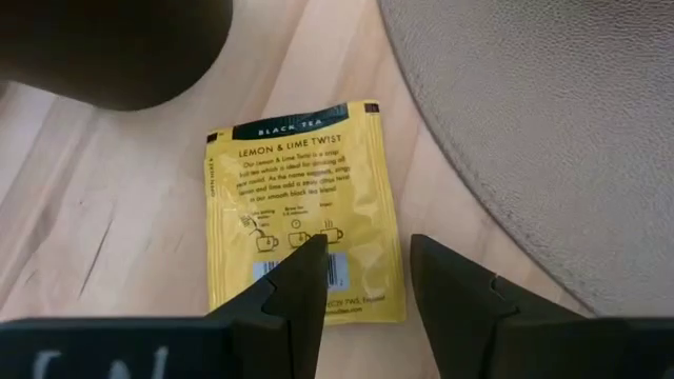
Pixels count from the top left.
The straight-line distance between the gripper tips and the yellow tea packet is 1 inch.
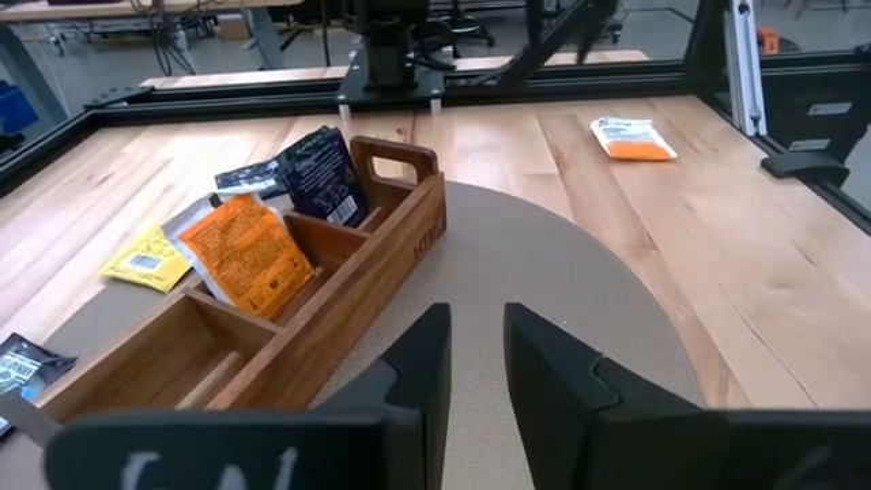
The straight-line distance between the gripper tips and the box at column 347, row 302 is 6 inches.
